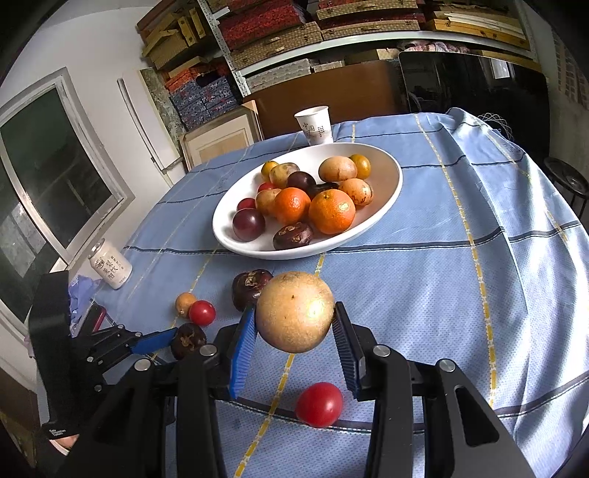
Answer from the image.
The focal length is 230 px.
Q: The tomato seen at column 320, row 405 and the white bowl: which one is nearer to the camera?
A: tomato
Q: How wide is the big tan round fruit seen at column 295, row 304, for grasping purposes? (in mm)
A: 39
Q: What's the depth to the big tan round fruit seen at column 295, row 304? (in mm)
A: 106
